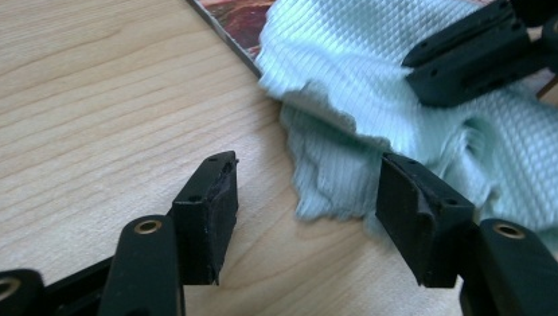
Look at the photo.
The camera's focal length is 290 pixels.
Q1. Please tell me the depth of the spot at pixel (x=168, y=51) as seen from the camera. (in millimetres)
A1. 138

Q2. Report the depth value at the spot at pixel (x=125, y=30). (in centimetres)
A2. 14

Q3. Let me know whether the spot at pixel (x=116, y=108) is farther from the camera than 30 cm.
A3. No.

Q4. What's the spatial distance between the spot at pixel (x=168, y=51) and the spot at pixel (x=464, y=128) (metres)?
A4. 0.13

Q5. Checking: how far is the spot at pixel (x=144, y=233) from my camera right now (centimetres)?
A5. 6

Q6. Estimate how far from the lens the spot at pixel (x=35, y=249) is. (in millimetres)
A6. 93

